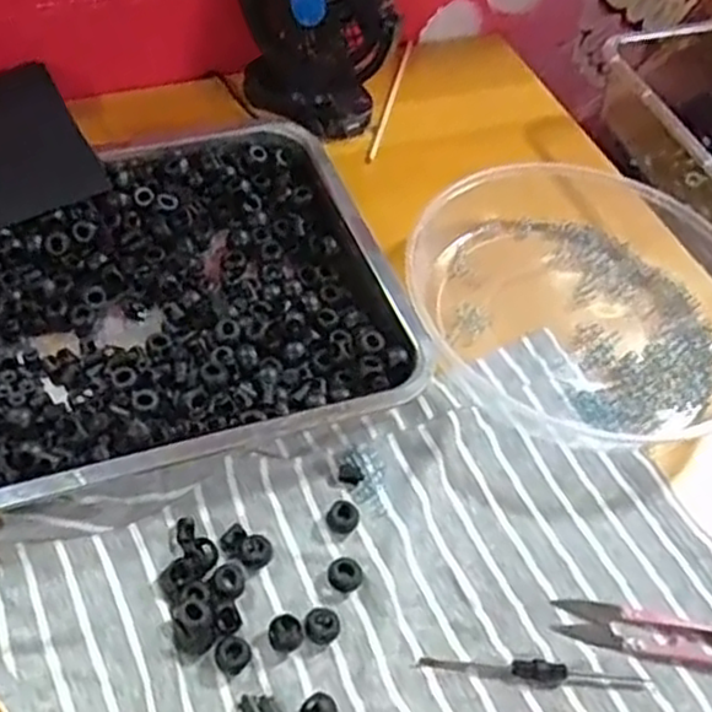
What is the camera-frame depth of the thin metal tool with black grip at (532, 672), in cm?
41.0
